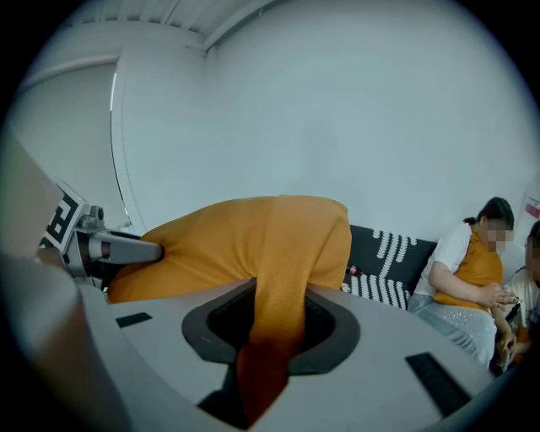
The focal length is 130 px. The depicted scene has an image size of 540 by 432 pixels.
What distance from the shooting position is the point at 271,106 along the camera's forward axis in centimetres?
82.3

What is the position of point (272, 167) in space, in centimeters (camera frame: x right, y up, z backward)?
(0.0, 40.8, -100.4)

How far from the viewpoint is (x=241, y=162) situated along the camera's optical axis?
45.78 inches

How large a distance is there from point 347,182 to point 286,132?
1.874 feet

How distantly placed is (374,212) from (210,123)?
5.714 feet

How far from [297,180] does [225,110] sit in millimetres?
1068

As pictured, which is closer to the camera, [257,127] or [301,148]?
[301,148]

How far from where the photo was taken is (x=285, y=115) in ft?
2.621

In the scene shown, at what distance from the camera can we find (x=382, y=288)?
59.9 centimetres

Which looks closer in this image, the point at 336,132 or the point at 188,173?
the point at 336,132

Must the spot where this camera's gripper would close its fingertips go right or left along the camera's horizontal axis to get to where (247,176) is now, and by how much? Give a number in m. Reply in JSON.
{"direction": "left", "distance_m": 0.227}

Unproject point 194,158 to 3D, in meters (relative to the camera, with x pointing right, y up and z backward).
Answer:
(-0.840, 0.638, -1.181)

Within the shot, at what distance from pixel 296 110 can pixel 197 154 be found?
109.8cm

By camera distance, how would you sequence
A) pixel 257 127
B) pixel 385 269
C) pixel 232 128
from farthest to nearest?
pixel 232 128 > pixel 257 127 > pixel 385 269

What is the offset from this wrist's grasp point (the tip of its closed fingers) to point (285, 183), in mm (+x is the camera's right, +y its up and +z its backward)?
(114, 321, -883)

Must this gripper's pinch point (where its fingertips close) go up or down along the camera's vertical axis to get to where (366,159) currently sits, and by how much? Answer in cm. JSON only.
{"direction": "up", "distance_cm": 40.5}

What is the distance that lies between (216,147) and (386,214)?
1.668 metres

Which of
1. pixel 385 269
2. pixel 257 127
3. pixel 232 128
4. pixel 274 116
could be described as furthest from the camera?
pixel 232 128

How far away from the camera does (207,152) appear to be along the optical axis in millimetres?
1254

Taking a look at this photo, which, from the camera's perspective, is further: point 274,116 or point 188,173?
point 188,173

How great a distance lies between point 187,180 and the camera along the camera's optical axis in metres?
1.171

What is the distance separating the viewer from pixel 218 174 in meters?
1.365

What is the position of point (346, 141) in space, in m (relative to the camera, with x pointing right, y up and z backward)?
(0.464, 0.475, -0.661)

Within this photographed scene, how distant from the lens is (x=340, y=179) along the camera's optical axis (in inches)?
30.03

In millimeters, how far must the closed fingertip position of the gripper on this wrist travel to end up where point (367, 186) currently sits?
863

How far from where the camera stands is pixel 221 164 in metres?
1.314

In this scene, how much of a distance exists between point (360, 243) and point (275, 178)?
0.803 metres
